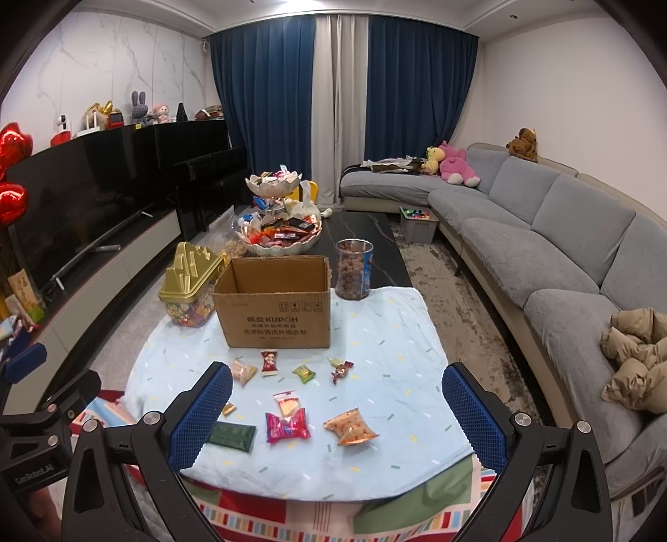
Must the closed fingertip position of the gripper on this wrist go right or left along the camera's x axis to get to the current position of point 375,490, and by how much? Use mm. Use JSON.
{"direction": "right", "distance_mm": 57}

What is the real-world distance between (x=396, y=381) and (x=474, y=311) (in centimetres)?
101.3

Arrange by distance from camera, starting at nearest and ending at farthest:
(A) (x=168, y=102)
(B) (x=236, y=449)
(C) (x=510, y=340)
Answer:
(B) (x=236, y=449) < (C) (x=510, y=340) < (A) (x=168, y=102)

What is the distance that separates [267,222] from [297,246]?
0.260m

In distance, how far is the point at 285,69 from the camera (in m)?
1.941

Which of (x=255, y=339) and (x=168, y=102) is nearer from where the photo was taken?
(x=255, y=339)

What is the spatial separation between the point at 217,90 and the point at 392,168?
7.400 ft

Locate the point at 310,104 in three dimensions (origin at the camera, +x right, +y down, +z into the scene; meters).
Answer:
(-0.281, -1.917, 2.204)

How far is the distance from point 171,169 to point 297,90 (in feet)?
5.144

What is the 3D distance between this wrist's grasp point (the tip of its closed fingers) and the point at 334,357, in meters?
0.409

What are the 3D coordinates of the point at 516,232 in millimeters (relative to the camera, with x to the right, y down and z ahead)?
(985, -298, 1144)

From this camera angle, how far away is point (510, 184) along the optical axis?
160.4 cm

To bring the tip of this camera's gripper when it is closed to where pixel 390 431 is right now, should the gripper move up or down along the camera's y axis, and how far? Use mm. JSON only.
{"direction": "down", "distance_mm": 211}

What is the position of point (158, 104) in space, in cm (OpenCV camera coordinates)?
(-160.6, -163.1, 142.9)

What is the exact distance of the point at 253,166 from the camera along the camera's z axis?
2548 millimetres

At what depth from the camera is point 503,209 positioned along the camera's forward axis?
5.231 ft

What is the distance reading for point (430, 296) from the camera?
1.372 m

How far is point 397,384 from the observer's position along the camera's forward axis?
1.537 feet

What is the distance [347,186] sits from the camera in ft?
6.700

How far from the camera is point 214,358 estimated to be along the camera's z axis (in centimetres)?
51.1

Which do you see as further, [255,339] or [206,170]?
[206,170]

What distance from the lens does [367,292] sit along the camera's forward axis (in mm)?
695

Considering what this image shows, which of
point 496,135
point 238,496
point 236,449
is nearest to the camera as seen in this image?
point 238,496

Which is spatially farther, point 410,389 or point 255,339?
point 255,339

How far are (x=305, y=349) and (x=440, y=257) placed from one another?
1.515m

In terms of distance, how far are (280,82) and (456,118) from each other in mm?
1987

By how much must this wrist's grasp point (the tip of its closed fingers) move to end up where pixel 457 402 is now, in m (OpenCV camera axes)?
(0.050, 0.013, -0.036)
